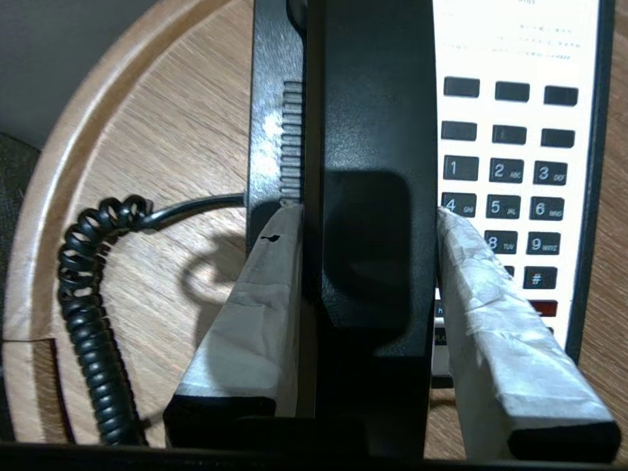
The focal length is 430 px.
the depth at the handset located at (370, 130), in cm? Somewhere near 9.7 centimeters.
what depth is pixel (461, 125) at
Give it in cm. Pixel (461, 125) sits about 17.3 centimeters away.
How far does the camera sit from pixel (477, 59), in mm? Roughly 173 millimeters from the viewpoint.
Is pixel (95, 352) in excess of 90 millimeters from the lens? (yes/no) yes
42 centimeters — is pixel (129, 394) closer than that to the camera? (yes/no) yes
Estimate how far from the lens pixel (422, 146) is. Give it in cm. Estimated at 9.6 centimeters.
